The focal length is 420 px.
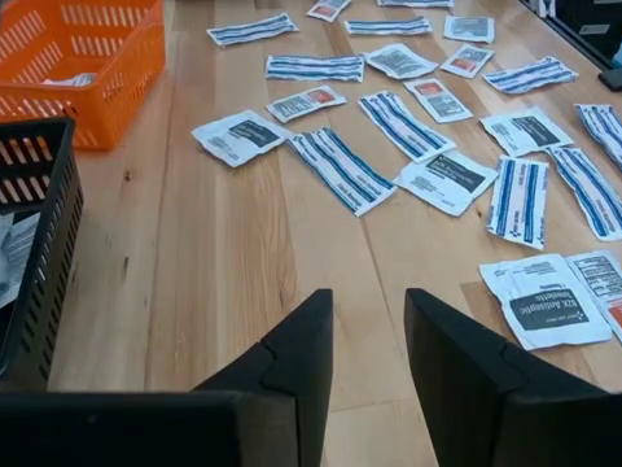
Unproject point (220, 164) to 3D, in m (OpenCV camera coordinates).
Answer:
(-0.062, -0.048, 0.297)

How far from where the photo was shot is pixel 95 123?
0.941ft

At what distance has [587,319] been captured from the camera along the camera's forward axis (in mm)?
212

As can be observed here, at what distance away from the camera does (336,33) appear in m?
0.434

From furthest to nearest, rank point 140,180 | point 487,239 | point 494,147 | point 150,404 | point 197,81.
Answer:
point 197,81 → point 494,147 → point 140,180 → point 487,239 → point 150,404

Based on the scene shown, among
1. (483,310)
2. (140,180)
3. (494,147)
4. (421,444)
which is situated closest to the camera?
(421,444)

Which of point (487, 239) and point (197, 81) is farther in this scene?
point (197, 81)

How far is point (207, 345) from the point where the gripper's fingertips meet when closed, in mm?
125

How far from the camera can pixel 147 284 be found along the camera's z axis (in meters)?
0.232

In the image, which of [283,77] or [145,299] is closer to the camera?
[145,299]

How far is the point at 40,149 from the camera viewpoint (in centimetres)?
24.2

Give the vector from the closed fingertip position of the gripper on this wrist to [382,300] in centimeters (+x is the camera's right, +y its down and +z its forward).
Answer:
(2.3, 1.6, 11.5)

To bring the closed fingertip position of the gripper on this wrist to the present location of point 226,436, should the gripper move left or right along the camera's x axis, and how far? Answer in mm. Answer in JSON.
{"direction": "left", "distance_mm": 23}

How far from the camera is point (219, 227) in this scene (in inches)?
10.18

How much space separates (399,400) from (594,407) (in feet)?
0.529

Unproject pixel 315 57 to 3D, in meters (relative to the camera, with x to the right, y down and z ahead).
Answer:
(0.005, -0.166, 0.398)

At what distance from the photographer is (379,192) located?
0.276 metres

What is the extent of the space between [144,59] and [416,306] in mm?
330

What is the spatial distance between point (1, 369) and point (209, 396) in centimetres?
15.1

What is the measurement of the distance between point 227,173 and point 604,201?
25.3 centimetres

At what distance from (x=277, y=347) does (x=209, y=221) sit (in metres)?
0.199

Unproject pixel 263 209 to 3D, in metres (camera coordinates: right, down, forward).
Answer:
(-0.029, -0.015, 0.268)

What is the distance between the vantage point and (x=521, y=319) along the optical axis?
213 mm

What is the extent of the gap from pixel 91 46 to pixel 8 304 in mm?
267

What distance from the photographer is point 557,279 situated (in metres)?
0.229

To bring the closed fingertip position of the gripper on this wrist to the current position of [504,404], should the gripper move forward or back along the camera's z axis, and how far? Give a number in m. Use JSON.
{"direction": "back", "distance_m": 0.053}

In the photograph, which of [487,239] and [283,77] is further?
[283,77]
